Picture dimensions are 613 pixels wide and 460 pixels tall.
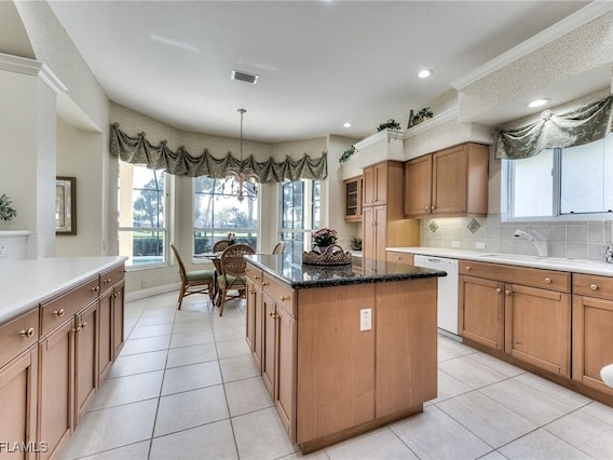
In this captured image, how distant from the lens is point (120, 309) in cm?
252

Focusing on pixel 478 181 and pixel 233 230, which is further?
pixel 233 230

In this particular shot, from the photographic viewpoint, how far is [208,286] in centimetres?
456

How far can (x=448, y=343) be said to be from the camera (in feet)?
9.70

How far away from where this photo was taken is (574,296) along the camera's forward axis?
6.55 feet

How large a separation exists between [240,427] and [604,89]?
383 centimetres

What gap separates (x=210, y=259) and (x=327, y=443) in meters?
3.44

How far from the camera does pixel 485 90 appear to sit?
9.21ft

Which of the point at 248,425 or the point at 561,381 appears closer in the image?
the point at 248,425

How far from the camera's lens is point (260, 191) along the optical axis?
6048mm

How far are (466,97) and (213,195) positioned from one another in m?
4.57

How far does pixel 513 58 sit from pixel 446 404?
2.95 meters

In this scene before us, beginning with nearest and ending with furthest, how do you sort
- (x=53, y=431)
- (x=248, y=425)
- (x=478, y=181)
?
(x=53, y=431)
(x=248, y=425)
(x=478, y=181)

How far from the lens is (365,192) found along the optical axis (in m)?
4.69

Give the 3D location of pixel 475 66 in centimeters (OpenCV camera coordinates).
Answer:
(190, -183, 313)

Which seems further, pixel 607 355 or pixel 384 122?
pixel 384 122

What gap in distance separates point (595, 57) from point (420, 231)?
269cm

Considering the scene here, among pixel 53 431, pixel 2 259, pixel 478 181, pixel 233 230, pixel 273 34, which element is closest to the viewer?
pixel 53 431

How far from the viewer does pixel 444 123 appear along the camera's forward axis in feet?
11.4

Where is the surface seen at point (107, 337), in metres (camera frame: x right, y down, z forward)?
(-1.44, 0.78, 2.15)

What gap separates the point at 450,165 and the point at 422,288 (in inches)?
89.2

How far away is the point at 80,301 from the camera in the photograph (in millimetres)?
1639

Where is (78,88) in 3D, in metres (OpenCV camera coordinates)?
(-2.41, -1.50, 3.14)
